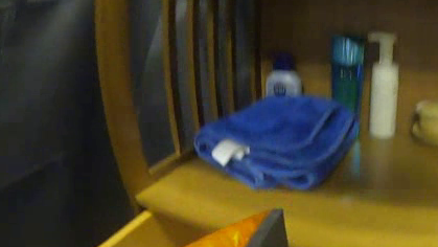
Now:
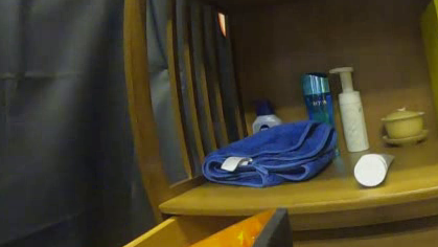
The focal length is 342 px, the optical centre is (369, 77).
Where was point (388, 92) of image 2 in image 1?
[432, 74]
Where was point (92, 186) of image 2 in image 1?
[103, 107]
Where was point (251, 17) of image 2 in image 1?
out of view
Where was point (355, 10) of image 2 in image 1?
out of view
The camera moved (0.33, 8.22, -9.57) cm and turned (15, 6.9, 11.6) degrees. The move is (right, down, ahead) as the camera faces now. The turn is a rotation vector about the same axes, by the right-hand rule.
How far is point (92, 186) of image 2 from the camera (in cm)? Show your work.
Match in image 1: (103, 107)
Lens distortion: too large to triangulate
Estimated depth ≈ 71.5 cm
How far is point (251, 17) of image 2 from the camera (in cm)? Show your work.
Match in image 1: out of view, so can't triangulate
Estimated depth ≈ 70.7 cm
